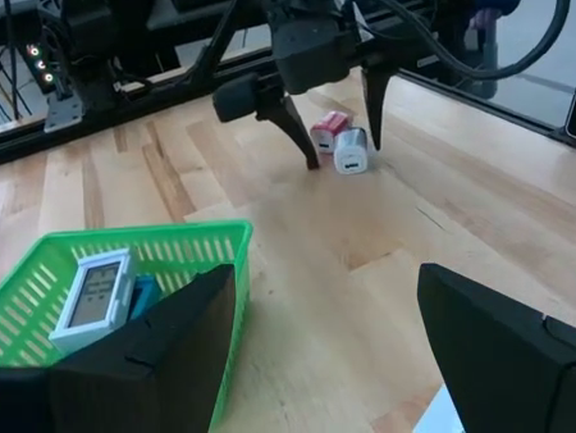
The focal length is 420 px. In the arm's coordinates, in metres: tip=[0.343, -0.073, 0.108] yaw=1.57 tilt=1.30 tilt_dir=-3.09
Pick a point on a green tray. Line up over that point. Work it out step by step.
Green tray: pixel (1, 338)
Where the gripper would land: below the image
Error right in the image ≈ -0.196 m
Error up in the image ≈ 0.069 m
Image right, in the arm's axes = (cos(yaw), sin(yaw)) = (cos(1.57), sin(1.57)) = (0.001, 1.000)
Image up, in the arm's axes = (-sin(yaw), cos(yaw)) = (-1.000, 0.001)
Move = error right × image right + error up × image up = -0.196 × (0.001, 1.000) + 0.069 × (-1.000, 0.001) = (-0.069, -0.196) m
Goal = tip + move = (0.343, -0.073) + (-0.069, -0.196) = (0.274, -0.269) m
Length of the move = √((-0.069)² + (-0.196)²) = 0.208 m
Already lined up (within 0.02 m)? 0.208 ≥ 0.02, so no
